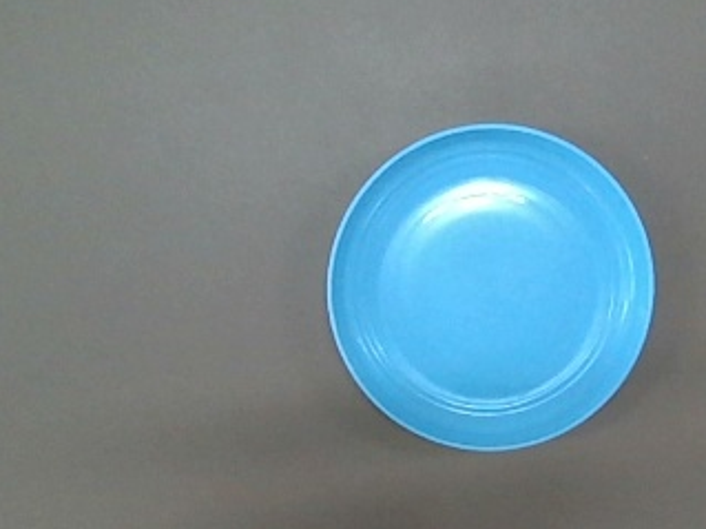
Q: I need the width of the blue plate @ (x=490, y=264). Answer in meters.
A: 0.195 meters
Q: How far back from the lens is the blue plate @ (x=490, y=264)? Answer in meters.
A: 0.534 meters
